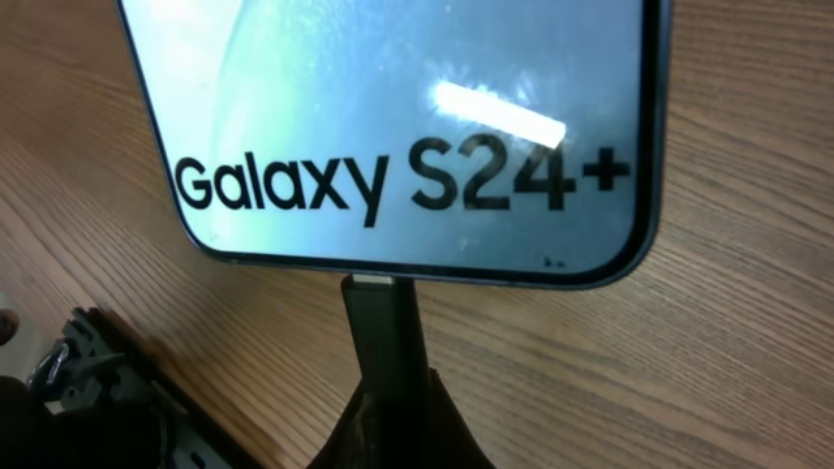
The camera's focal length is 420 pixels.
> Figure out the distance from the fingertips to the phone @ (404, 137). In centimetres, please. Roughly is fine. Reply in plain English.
The gap between the jaw tips and the phone @ (404, 137) is about 6 cm.
